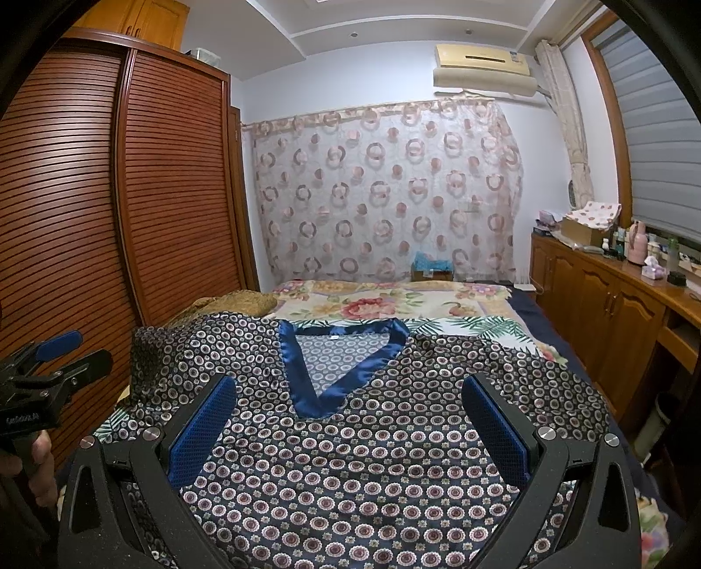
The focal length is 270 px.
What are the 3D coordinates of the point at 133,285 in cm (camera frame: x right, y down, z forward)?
(-79.6, -4.8, 77.3)

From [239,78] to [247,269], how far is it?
6.845 ft

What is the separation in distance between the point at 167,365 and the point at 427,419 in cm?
39.8

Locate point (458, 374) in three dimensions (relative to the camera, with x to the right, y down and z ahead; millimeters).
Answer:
(153, 108, 359)

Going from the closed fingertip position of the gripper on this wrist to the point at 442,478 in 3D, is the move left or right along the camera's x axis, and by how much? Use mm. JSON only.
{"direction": "right", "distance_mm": 88}

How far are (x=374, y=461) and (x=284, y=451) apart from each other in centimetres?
10.2

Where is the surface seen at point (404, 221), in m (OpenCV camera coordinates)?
(0.424, -0.615, 2.091)

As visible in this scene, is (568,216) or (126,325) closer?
(126,325)

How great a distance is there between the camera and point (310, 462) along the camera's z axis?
0.828 feet

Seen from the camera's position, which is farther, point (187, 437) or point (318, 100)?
point (318, 100)

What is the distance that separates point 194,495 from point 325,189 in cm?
225.1

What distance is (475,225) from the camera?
194.4 centimetres

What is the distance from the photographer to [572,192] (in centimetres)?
155.9

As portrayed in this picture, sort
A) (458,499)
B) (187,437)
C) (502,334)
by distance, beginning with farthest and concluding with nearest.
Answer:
(502,334)
(458,499)
(187,437)

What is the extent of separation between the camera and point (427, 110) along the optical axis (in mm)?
1722

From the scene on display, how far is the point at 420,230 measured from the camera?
2081mm

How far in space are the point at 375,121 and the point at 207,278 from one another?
5.625ft

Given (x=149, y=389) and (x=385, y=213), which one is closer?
(x=149, y=389)

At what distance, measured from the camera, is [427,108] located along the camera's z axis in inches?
67.47

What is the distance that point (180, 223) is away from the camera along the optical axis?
100.3 centimetres

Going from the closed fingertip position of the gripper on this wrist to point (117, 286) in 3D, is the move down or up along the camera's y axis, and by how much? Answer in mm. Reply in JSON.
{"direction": "up", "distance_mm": 83}

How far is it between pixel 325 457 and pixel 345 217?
2.107 metres

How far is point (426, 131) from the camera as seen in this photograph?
1.793 m

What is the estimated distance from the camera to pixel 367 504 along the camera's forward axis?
198mm

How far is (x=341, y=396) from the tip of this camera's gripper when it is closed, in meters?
0.245

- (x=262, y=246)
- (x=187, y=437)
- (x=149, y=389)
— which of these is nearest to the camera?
(x=187, y=437)

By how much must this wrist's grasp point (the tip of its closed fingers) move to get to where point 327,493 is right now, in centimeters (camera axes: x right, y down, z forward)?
(-2.3, 15.1, 8.5)
